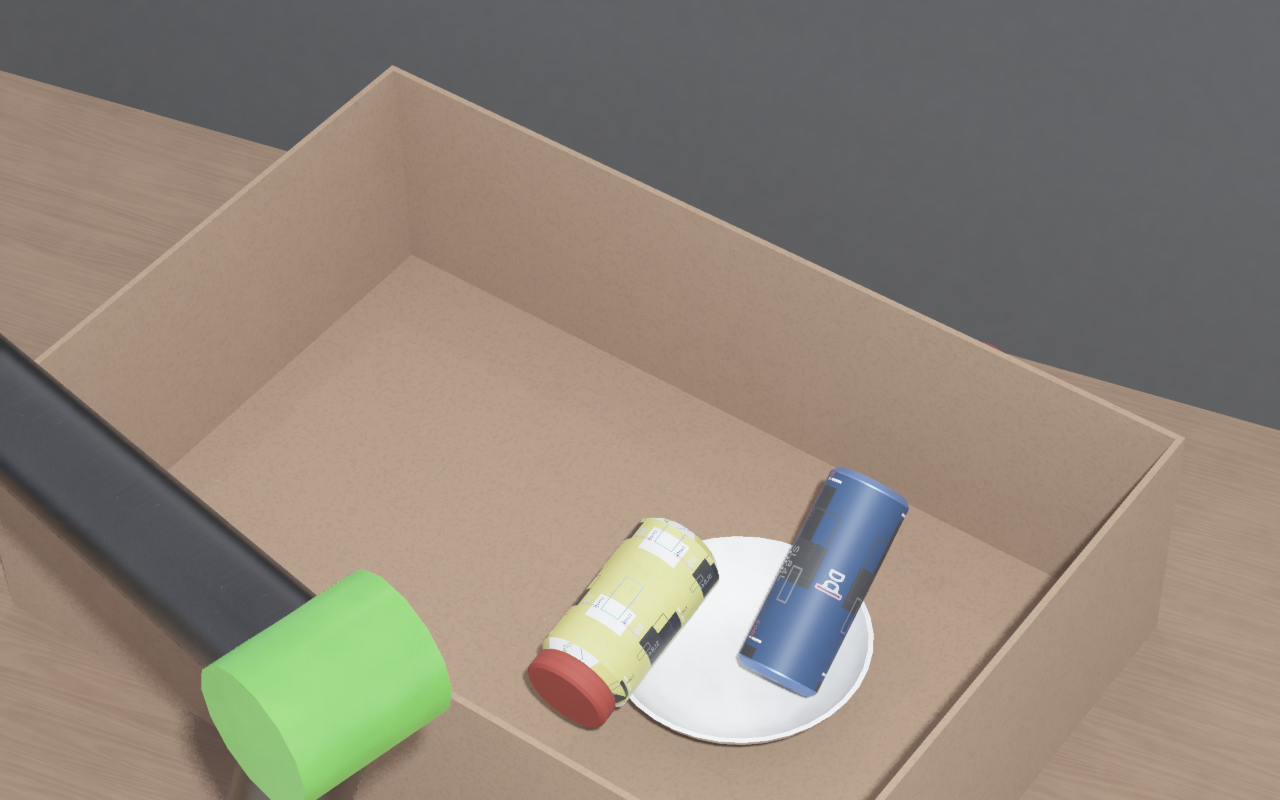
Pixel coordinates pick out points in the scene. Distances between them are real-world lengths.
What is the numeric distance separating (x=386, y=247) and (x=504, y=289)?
8.8cm

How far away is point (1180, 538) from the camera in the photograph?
6.459 feet

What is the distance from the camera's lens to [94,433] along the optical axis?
1.465 metres

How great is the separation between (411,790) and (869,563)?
30.8cm

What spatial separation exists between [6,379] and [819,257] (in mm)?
1074

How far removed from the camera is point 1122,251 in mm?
2338

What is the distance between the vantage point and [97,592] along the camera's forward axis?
186.5cm

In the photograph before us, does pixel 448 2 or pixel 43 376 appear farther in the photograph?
pixel 448 2

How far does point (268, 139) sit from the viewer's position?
2655mm

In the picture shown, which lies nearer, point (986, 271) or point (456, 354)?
point (456, 354)

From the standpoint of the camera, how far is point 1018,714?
175.3cm

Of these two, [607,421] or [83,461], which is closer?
[83,461]

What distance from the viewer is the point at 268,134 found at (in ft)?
8.697

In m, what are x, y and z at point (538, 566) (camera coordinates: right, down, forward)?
(-0.065, 0.106, 1.960)

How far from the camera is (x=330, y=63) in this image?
8.393ft

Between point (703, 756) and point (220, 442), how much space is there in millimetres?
415

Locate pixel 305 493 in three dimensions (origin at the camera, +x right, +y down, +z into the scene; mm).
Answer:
(-219, 61, 2008)
